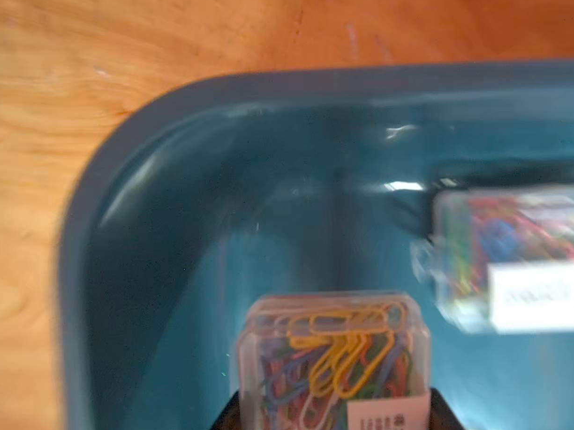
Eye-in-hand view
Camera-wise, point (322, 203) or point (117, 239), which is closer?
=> point (117, 239)
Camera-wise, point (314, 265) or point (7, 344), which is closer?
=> point (314, 265)
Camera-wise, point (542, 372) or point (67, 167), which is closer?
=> point (542, 372)
